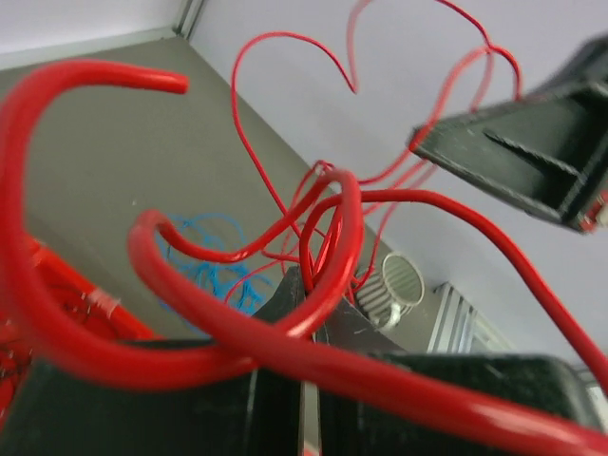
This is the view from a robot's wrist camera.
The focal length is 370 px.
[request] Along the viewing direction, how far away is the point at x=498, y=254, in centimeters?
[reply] 68.0cm.
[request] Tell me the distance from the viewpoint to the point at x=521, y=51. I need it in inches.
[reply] 19.8in.
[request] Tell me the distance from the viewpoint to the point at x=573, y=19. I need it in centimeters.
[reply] 46.3cm.
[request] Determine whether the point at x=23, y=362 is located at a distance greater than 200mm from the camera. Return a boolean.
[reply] True
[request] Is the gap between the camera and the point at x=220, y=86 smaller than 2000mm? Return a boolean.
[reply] True
